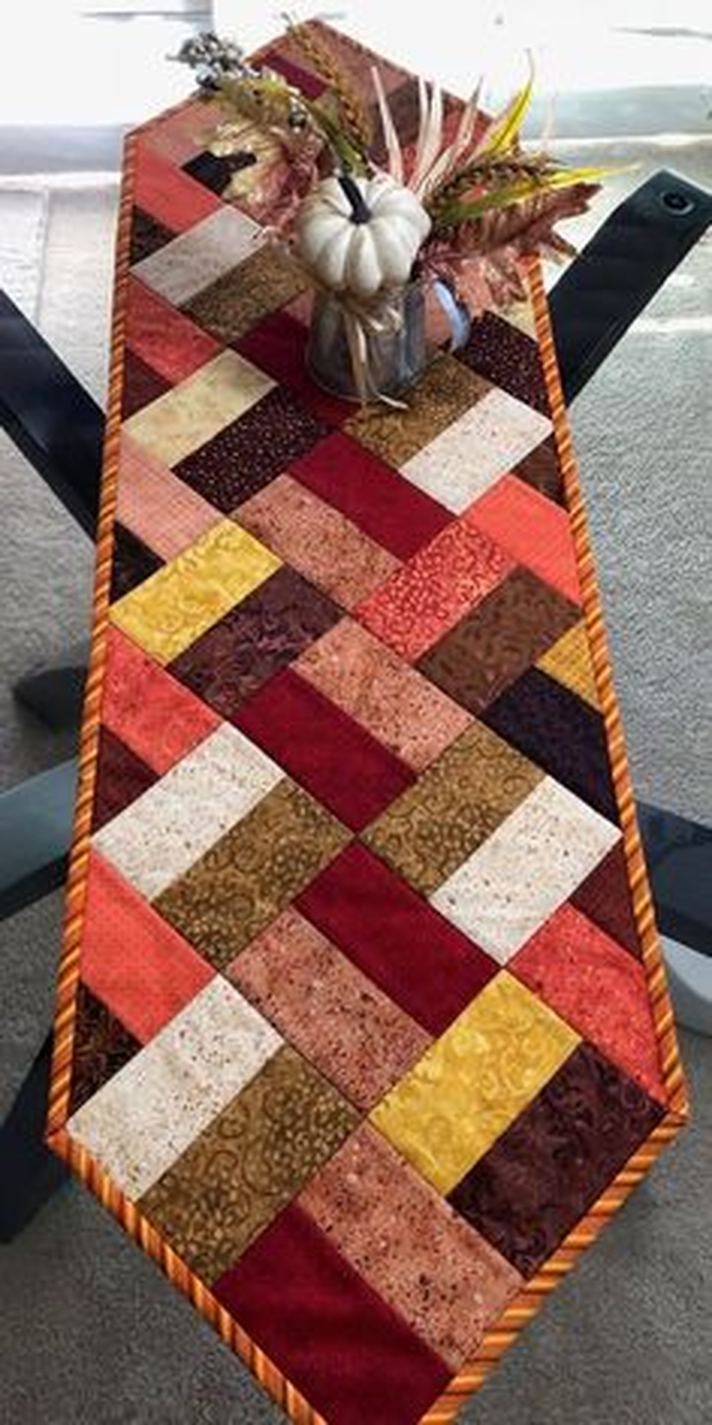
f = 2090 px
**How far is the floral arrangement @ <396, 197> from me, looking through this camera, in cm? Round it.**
Depth: 176 cm.

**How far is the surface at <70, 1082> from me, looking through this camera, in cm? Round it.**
Depth: 155 cm.

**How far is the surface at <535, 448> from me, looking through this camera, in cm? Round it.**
Depth: 191 cm.

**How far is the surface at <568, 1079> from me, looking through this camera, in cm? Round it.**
Depth: 157 cm.

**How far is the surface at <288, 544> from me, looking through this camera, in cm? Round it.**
Depth: 183 cm.

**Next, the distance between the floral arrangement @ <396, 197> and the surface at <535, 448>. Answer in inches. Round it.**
That's roughly 11 in.

